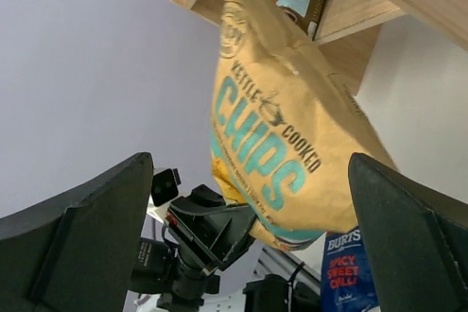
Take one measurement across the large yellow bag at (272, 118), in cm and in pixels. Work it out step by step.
Physical size ≈ 18.3 cm
Edges: (220, 26), (338, 232)
Size in pixels = √((338 - 220)² + (232 - 26)²) = 237 px
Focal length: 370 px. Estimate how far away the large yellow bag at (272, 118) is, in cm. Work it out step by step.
Depth = focal length × physical size / size in pixels = 370 × 18.3 / 237 = 28.6 cm
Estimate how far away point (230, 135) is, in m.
0.315
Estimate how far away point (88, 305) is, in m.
0.092
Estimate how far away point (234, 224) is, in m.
0.404
